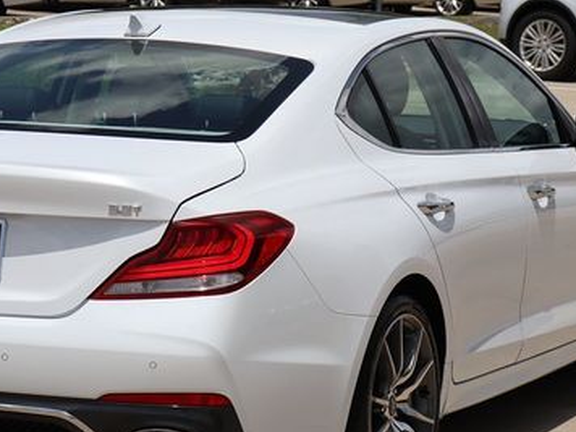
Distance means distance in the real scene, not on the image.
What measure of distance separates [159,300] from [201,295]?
0.37ft

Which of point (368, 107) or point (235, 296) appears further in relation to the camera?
point (368, 107)

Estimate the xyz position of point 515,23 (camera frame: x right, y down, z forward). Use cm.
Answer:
(238, -201, 2187)

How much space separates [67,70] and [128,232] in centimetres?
112

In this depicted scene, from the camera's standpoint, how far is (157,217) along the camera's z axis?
5.55 metres

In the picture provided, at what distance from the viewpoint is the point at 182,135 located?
19.7ft

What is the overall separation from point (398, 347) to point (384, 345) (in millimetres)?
129

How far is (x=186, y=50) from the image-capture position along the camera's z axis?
21.5 feet

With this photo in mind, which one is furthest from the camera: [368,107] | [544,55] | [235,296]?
[544,55]

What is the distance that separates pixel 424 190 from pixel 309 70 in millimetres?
533

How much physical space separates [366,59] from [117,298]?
1.52m

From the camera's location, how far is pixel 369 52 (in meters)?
6.72

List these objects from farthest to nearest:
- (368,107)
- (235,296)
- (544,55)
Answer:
(544,55)
(368,107)
(235,296)

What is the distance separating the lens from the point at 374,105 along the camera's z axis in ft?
21.7

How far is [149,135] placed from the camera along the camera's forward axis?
6.02m

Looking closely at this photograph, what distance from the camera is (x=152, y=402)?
5.51 meters

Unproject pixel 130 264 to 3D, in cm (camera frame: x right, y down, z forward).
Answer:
(-42, 13, 555)

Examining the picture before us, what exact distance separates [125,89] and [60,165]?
0.74 m

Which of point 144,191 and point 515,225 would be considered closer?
point 144,191

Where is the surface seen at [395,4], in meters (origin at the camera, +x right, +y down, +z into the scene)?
(1.55, -3.07, 30.20)

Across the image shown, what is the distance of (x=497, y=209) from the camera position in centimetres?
696

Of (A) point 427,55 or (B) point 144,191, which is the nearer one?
(B) point 144,191

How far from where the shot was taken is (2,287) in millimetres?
5654
